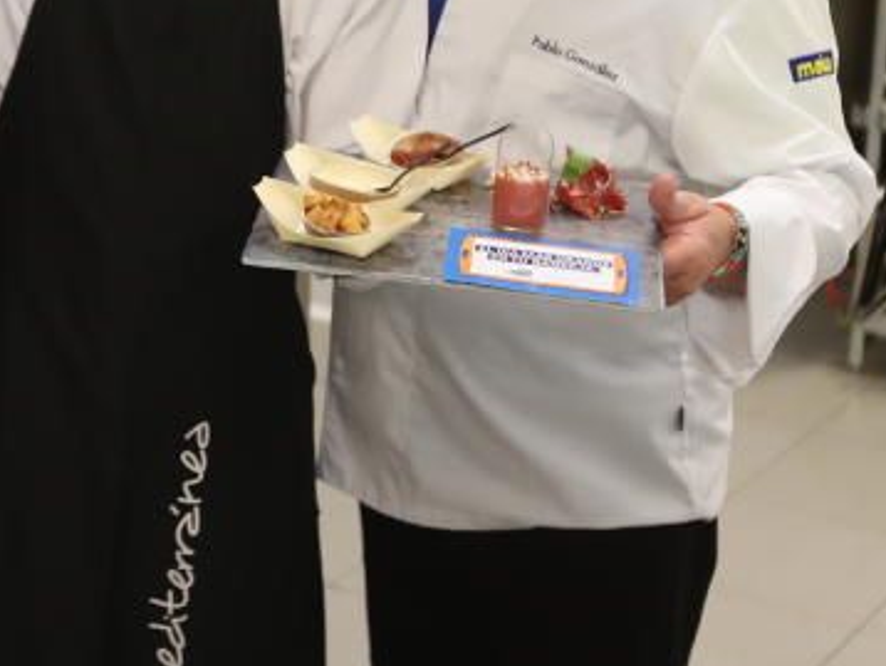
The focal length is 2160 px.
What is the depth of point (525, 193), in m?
1.72
